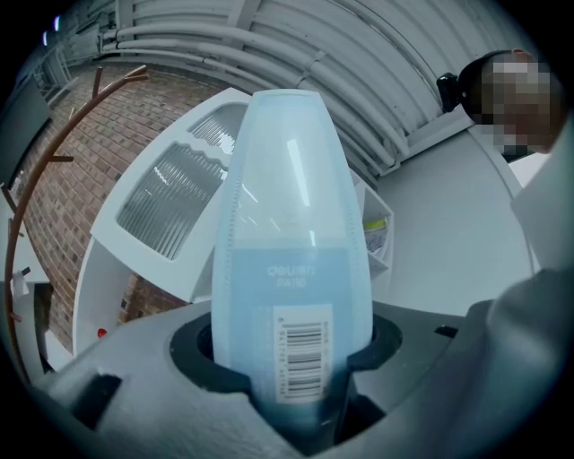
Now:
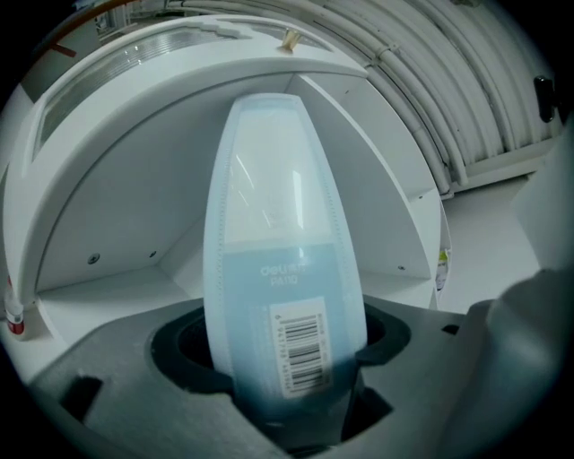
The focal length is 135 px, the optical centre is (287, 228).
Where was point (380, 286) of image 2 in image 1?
hidden
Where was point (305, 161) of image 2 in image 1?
moved
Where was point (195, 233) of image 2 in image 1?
hidden
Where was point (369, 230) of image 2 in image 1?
hidden
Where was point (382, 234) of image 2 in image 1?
hidden
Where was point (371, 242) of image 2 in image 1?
hidden
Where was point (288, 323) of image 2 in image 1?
moved
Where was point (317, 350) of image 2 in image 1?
moved
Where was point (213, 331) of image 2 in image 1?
on the gripper
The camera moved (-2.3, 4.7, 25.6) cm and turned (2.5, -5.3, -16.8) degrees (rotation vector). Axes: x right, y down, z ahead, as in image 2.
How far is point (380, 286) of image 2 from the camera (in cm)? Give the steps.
In image 1: hidden, so can't triangulate
Depth by eye ~ 25.4 cm
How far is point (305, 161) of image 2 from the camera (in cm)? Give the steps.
In image 1: it moved, so can't triangulate
Depth by eye ~ 8.5 cm
